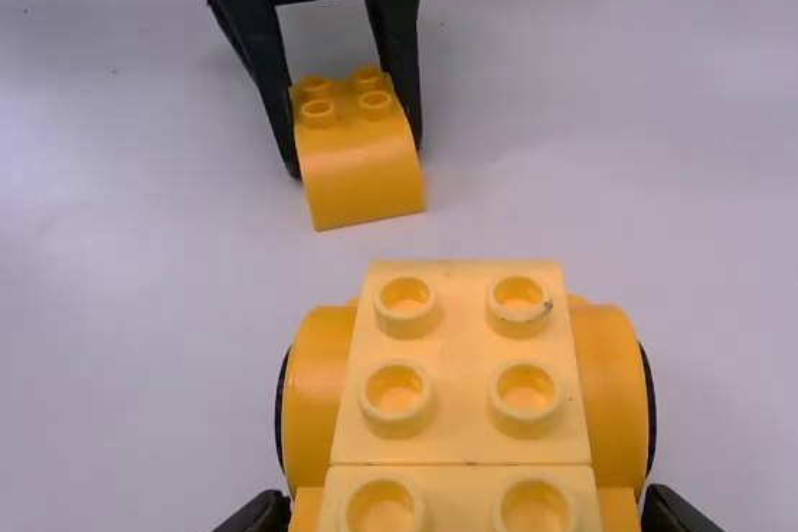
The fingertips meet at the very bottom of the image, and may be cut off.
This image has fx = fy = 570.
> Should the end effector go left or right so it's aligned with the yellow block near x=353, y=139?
left
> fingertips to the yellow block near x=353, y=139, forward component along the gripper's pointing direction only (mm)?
90 mm
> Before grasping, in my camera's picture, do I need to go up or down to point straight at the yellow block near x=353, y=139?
up
